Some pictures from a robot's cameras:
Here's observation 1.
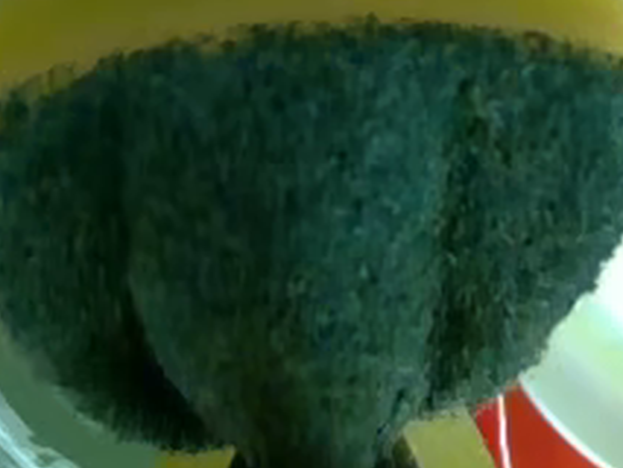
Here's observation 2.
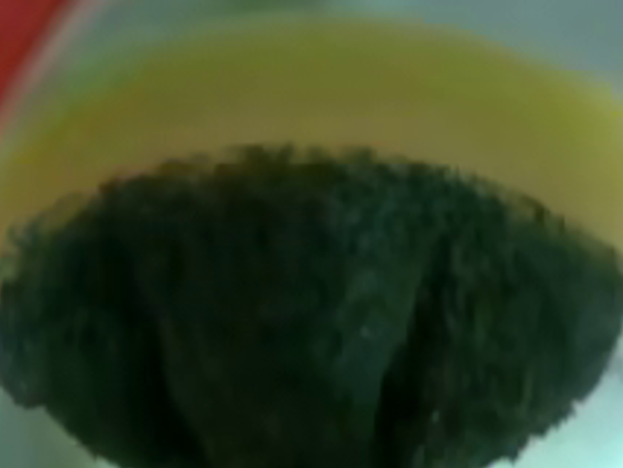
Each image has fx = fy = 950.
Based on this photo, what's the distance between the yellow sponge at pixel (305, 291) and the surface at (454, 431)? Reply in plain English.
1.8 cm
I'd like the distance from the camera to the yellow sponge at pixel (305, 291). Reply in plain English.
It's roughly 7.3 cm from the lens.
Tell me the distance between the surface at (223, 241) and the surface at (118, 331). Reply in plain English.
approx 1.3 cm
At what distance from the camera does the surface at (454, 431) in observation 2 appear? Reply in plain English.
Roughly 7.9 cm from the viewpoint.
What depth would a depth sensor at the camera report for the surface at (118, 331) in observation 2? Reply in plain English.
It's roughly 7.9 cm from the lens.
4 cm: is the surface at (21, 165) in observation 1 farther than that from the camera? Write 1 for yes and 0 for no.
1
